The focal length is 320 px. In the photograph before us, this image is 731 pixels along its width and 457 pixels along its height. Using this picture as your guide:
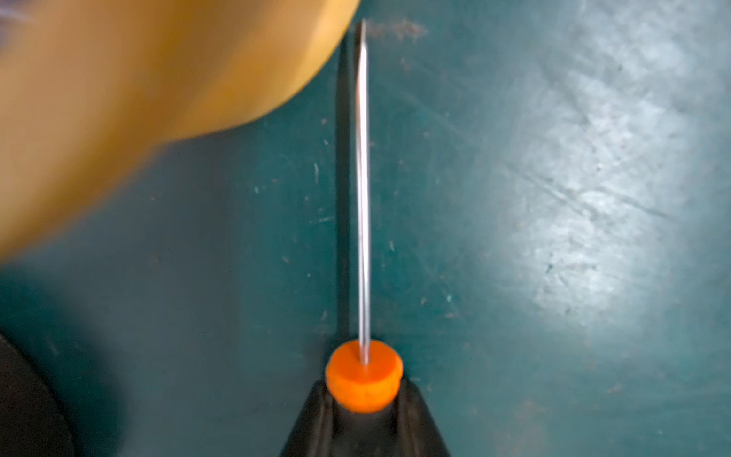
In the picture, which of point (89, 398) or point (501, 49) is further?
point (89, 398)

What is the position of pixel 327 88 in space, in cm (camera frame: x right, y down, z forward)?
(-0.9, -3.1, 7.4)

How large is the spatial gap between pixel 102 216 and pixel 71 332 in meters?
0.041

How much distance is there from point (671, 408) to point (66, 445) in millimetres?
193

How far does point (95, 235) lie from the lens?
0.298ft

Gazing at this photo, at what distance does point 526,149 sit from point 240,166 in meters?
0.070

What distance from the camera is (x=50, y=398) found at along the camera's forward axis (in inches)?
4.21

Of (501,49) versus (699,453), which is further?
(699,453)

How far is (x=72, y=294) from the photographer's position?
97mm

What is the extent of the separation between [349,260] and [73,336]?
94 millimetres

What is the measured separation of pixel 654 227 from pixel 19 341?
18.8 cm

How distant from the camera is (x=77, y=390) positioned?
108 millimetres

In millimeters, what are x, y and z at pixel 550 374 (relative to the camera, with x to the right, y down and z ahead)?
(53, 39, 89)

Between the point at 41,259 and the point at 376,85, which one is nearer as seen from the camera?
the point at 376,85

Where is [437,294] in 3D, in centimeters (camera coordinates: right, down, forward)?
(1.9, 1.7, 8.5)

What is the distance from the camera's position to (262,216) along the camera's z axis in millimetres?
84

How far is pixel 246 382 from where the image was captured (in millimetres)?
100

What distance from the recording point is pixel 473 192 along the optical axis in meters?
0.077

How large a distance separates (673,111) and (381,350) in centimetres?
8.5

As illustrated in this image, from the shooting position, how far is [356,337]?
0.091 metres

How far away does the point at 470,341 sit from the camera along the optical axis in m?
0.088
